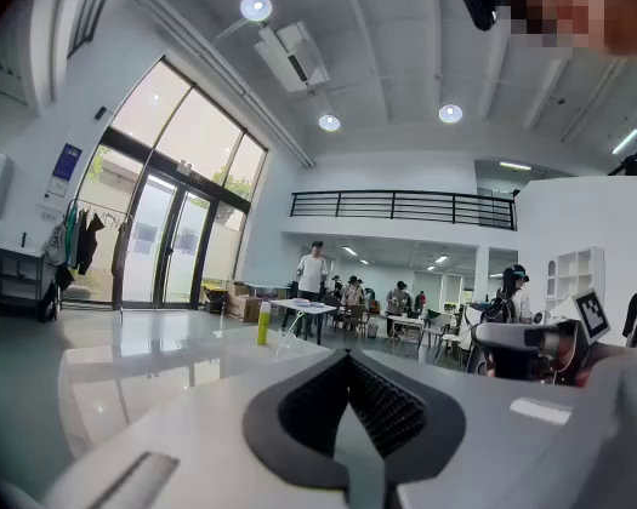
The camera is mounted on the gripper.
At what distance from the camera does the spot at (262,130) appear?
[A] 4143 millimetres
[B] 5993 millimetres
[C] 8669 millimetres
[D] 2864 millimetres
A
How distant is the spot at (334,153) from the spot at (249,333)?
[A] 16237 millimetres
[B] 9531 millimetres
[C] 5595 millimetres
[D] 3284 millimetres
C
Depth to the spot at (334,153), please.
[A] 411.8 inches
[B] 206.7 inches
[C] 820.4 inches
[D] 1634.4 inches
B
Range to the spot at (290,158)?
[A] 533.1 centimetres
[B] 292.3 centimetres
A
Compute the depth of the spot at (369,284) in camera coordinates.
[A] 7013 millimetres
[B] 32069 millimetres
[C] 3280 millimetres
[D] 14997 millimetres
A
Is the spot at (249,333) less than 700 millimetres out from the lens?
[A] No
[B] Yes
A
